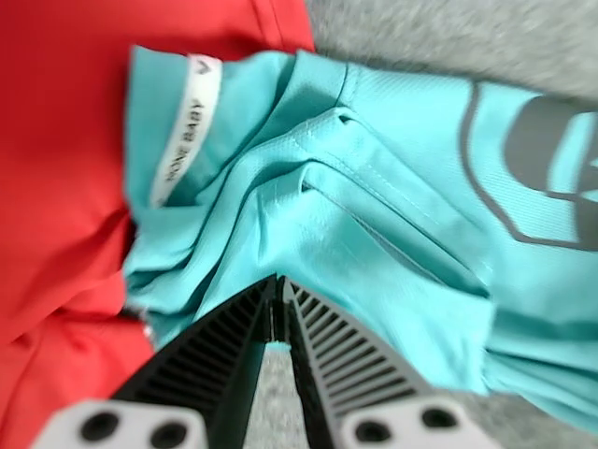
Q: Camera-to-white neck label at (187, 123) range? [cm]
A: About 15 centimeters.
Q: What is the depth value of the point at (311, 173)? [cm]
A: About 16 centimeters.
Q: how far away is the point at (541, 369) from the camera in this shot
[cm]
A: About 19 centimeters.
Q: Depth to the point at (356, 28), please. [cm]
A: About 17 centimeters.
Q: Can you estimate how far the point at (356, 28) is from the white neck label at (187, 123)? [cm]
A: About 8 centimeters.
